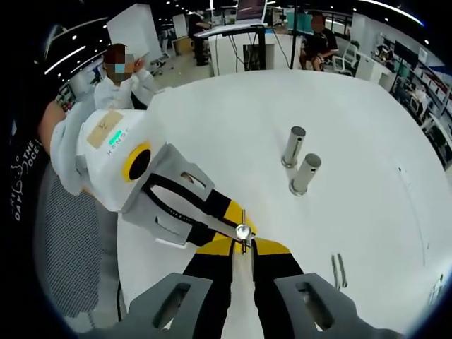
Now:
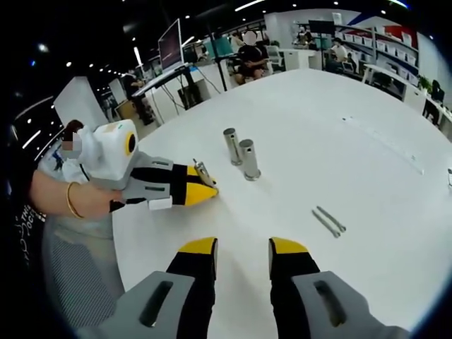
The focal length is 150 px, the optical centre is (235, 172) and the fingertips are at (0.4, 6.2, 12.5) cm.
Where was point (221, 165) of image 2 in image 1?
[271, 160]
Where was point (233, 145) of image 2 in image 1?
[296, 148]
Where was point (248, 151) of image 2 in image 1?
[311, 171]
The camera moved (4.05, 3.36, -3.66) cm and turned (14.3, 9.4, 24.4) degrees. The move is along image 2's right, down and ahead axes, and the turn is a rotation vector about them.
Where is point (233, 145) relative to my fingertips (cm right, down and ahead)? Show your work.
Same point in image 1: (296, 148)
Lens distortion: small
Without the rotation = (296, 148) rotated by (-14.3, -9.4, -24.4) degrees = (262, 168)
Disparity in x = 262 - 233 = 29 px
Pixels from centre = 262 - 235 = 27 px
Depth = (focal length × move right - pixels from centre × move ahead) / disparity = (150 × 4.05 - 27 × (-3.66)) / 29 = (607.5 - (-98.82)) / 29 = 706.32 / 29 = 24.4 cm
Right of the camera = (x - centre x) × depth / focal length = (233 - 235) × 24.4 / 150 = -0.3 cm
Down from the camera = (y - centre y) × depth / focal length = (145 - 172) × 24.4 / 150 = -4.4 cm
Offset = (right, down, depth) - fingertips = (-0.3, -4.4, 24.4) - (0.4, 6.2, 12.5) = (-0.7, -10.6, 11.9) cm
Would the fingertips close on that exact spot? no
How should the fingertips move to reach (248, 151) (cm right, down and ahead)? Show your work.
Same point in image 1: (311, 171)
Lens distortion: too large to triangulate
Depth by eye ≈ 19.5 cm
Right of the camera = (x - centre x) × depth / focal length = (248 - 235) × 19.5 / 150 = 1.7 cm
Down from the camera = (y - centre y) × depth / focal length = (151 - 172) × 19.5 / 150 = -2.7 cm
Offset = (right, down, depth) - fingertips = (1.7, -2.7, 19.5) - (0.4, 6.2, 12.5) = (1.3, -8.9, 7.0) cm
Would the fingertips close on that exact spot? no
